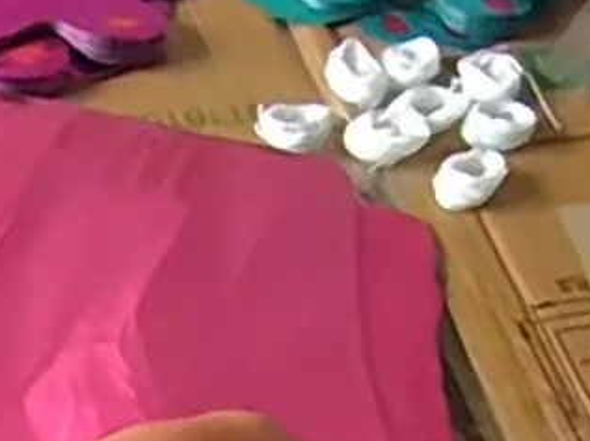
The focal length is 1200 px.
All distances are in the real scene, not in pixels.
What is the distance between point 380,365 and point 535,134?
14.8 centimetres

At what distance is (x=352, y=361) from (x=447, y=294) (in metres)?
0.057

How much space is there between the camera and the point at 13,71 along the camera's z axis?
1.648 ft

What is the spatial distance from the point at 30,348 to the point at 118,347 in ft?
0.092

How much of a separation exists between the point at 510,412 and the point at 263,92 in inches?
7.34

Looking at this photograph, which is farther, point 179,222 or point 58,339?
point 179,222

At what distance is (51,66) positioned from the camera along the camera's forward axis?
0.508m

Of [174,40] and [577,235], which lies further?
[174,40]

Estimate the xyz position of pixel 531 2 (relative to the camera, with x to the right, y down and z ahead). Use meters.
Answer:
(0.111, -0.102, 0.564)

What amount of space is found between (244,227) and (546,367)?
118 millimetres

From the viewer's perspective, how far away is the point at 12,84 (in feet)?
1.633

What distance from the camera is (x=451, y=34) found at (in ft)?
1.855

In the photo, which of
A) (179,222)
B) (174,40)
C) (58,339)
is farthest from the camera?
(174,40)

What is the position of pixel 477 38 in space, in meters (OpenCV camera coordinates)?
(0.086, -0.086, 0.565)

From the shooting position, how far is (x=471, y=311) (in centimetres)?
43.4

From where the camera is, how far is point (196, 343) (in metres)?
0.396

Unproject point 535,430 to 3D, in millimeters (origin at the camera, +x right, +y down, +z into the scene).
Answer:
(80, 70, 401)

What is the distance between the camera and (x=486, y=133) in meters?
0.491

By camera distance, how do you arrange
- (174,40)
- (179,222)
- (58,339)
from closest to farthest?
(58,339) < (179,222) < (174,40)

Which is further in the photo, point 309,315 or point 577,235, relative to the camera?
point 577,235

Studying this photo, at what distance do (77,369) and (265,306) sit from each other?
2.64 inches

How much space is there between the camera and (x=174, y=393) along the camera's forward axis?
0.380 metres

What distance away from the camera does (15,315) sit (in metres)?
0.397
